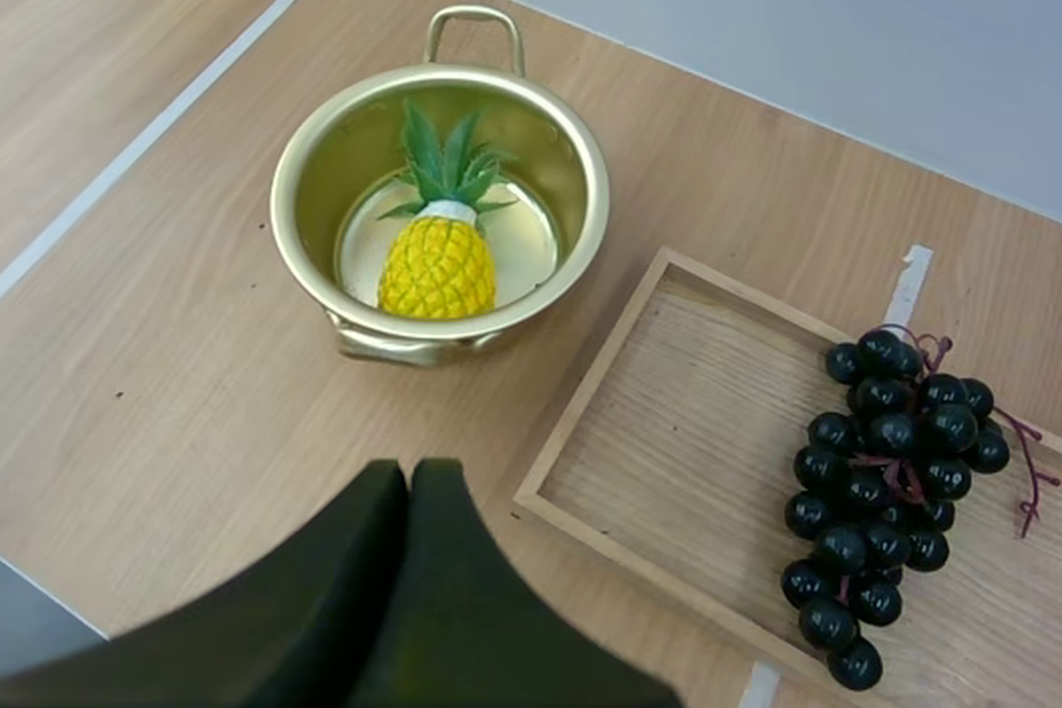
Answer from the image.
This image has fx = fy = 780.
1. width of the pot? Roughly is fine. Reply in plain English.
My estimate is 164mm.
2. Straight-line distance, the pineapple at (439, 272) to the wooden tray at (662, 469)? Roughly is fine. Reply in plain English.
About 145mm.
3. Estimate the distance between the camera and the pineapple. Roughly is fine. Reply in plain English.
Around 377mm.
